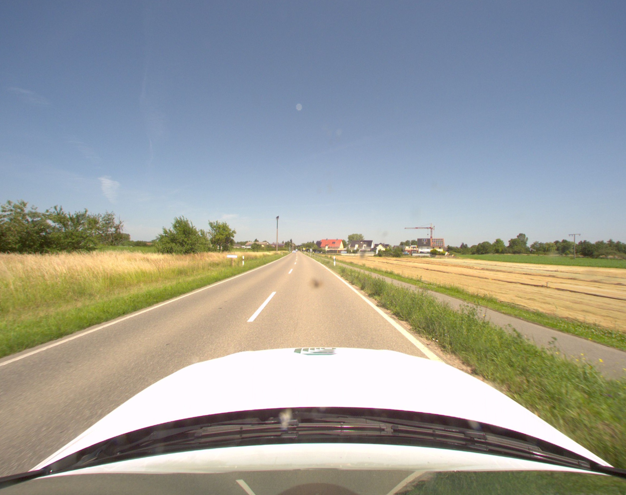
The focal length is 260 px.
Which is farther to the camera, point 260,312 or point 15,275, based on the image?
point 15,275

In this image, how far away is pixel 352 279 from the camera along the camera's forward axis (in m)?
12.4

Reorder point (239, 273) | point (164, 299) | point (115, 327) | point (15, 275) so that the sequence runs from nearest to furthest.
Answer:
1. point (115, 327)
2. point (164, 299)
3. point (15, 275)
4. point (239, 273)

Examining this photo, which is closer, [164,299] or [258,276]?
[164,299]

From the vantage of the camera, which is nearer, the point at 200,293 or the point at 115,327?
the point at 115,327

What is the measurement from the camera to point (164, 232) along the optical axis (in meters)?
32.8

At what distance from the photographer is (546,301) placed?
12.7 metres

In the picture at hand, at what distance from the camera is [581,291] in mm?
17295

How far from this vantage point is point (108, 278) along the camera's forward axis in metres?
10.9

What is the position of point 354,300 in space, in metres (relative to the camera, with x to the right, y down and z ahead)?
(1.25, 1.59, 7.81)

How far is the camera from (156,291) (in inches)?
357

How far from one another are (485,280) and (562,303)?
11450mm

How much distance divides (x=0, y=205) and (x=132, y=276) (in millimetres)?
14823

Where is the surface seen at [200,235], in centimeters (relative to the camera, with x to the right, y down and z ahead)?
(-1693, -185, 3850)

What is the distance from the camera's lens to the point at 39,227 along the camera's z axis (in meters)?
17.7

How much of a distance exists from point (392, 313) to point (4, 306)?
10.3 m

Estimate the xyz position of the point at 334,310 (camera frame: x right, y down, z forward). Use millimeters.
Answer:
(537, 1576, 6511)

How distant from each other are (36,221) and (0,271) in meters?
12.9

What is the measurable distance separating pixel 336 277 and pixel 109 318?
1068 cm

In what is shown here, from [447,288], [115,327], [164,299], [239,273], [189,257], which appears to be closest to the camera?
[115,327]

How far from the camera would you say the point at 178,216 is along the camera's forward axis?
3278 cm

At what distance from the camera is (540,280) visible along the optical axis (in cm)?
2419

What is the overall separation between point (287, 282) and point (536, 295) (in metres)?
13.9
